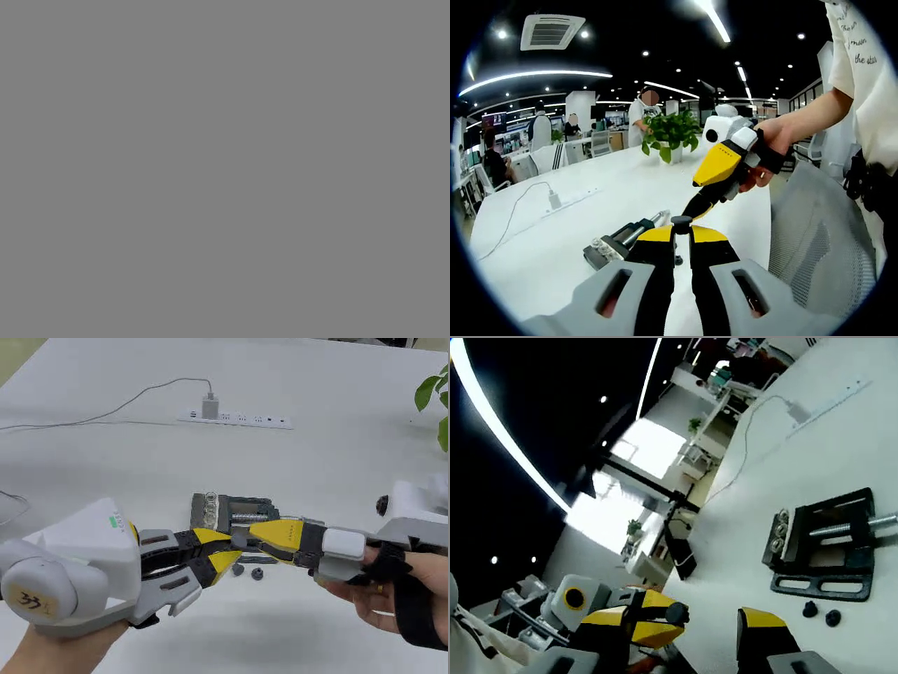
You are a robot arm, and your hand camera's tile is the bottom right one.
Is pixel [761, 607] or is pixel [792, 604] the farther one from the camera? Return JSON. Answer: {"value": "pixel [761, 607]"}
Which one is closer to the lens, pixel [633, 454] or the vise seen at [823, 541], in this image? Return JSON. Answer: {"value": "vise seen at [823, 541]"}
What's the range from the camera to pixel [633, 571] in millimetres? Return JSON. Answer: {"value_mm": 2105}
